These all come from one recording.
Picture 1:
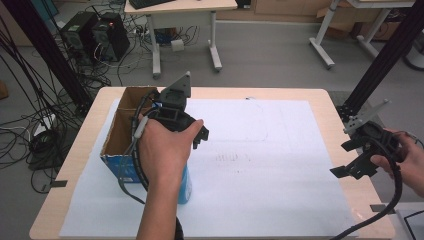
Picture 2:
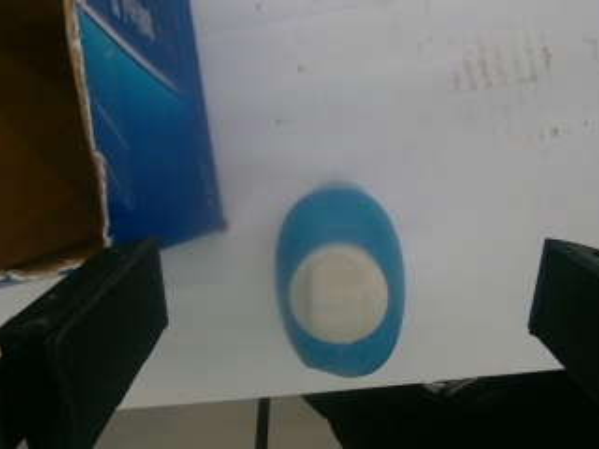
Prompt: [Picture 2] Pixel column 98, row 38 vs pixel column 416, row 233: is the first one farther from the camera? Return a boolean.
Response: False

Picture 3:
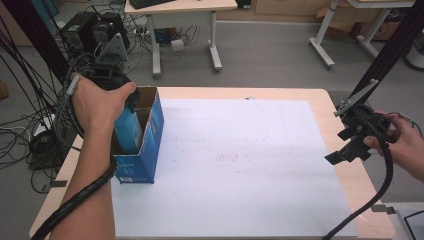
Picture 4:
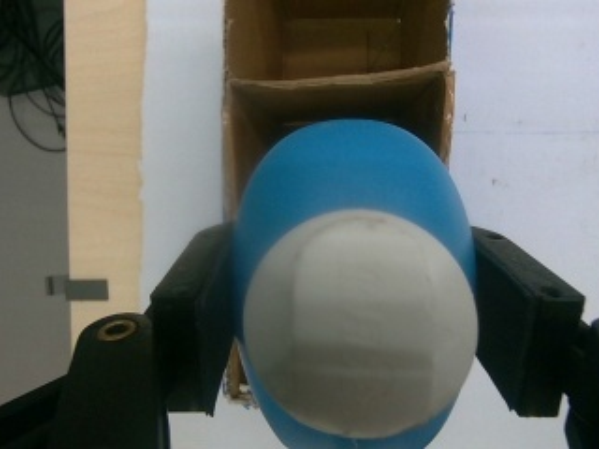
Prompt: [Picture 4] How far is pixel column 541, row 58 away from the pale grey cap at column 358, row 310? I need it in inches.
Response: 13 inches.

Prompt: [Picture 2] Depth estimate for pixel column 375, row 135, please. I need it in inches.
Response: 12 inches.

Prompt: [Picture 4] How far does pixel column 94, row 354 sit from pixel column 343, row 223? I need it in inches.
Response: 2 inches.

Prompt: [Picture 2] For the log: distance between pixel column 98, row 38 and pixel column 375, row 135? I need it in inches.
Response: 8 inches.

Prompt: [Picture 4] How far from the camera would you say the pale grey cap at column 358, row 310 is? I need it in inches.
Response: 3 inches.

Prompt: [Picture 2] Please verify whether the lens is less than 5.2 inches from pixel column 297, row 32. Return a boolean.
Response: False

